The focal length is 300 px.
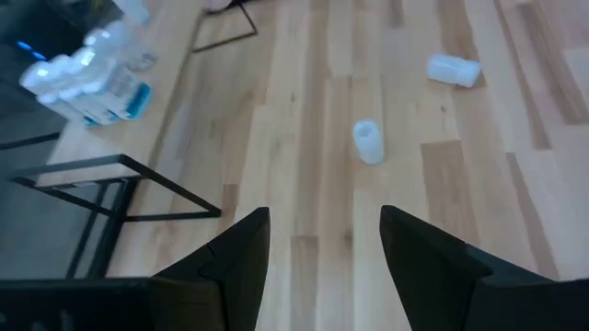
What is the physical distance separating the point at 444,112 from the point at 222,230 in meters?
0.350

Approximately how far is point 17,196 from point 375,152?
2893mm

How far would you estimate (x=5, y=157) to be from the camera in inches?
102.52

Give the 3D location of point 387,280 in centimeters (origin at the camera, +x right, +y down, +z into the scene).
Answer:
(10.0, 12.4, 32.9)

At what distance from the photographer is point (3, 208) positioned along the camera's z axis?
220.9cm

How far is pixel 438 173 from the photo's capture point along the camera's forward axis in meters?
0.361

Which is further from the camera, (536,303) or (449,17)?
(449,17)

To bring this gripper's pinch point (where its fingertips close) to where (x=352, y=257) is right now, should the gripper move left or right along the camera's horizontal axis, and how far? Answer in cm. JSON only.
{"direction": "right", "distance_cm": 5.6}

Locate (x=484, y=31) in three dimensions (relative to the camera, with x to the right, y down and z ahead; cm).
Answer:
(27.1, -19.9, 42.8)

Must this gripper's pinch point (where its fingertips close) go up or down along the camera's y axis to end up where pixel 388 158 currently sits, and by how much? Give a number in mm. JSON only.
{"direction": "up", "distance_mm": 33}

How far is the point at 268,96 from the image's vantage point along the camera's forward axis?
53.2cm

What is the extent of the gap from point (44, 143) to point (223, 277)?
3195 mm

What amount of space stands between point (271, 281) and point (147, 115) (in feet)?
0.866

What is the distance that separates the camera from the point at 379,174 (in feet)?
1.277

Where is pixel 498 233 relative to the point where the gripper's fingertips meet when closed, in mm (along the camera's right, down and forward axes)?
(201, 48, 201)

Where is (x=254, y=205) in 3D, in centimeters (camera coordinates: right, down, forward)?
(-6.3, 5.4, 43.8)

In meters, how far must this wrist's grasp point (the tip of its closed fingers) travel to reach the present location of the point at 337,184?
0.298

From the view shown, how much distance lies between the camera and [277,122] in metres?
0.494

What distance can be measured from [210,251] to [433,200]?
1.088 feet

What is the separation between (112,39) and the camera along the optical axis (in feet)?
1.283

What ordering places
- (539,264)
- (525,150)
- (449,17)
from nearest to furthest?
(539,264), (525,150), (449,17)

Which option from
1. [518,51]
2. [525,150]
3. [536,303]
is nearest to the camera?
[536,303]

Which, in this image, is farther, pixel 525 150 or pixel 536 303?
pixel 525 150

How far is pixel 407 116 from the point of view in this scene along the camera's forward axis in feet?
1.352

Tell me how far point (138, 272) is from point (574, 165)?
58.3 cm

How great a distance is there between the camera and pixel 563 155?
32.0cm

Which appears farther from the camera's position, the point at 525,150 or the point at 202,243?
the point at 202,243
